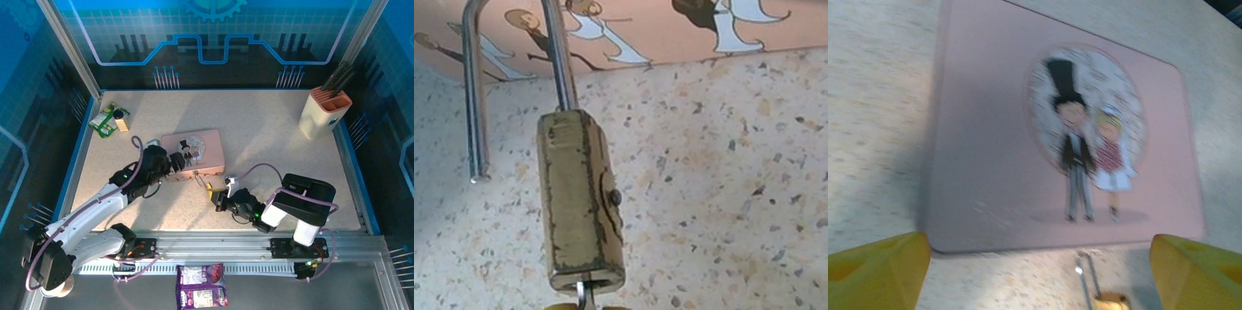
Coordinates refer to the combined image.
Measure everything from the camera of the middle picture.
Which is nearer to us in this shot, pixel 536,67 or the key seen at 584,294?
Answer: key seen at 584,294
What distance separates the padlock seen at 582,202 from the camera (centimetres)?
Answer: 8.4
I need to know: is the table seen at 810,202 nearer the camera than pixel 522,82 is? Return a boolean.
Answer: true
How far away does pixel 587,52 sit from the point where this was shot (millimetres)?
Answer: 169
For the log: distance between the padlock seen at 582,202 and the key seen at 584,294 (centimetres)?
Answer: 1.5
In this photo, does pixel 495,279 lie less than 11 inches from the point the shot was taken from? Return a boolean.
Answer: true
